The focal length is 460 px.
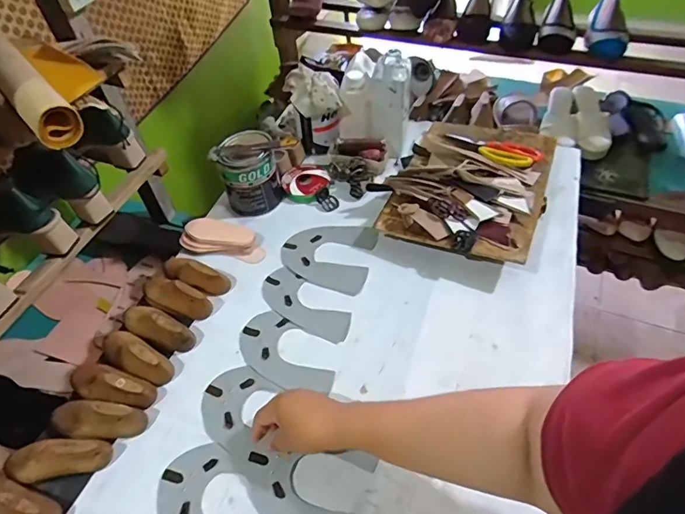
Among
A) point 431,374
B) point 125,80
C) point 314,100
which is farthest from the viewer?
point 125,80

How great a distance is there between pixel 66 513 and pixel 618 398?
25.31 inches

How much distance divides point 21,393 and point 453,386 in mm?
789

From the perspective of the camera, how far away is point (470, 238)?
75.9cm

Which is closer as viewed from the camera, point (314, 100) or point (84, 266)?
point (314, 100)

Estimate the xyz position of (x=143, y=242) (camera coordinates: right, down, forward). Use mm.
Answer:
(-459, -35, 1044)

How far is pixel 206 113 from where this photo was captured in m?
1.69

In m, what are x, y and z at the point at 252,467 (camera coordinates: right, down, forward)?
(-0.120, 0.280, 0.605)

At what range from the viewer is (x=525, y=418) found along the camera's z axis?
437 mm

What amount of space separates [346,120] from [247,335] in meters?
0.50

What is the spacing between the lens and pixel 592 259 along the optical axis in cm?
143.9

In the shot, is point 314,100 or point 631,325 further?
point 631,325

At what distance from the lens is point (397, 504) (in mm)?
573

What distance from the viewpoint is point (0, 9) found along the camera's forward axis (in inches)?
34.47

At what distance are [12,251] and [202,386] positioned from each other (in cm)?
66.5

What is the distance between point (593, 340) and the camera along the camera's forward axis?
1.66 m

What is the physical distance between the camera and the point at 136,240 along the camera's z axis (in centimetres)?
103.7

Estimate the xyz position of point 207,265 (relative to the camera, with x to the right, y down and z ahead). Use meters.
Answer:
(-0.244, 0.015, 0.816)

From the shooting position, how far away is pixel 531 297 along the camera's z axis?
0.77m

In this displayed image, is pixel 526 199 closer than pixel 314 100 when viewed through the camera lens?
Yes

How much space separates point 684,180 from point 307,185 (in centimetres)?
92.2

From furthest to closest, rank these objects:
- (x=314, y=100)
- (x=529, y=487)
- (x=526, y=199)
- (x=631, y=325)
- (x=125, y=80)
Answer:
(x=631, y=325), (x=125, y=80), (x=314, y=100), (x=526, y=199), (x=529, y=487)

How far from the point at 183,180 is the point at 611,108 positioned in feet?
4.31
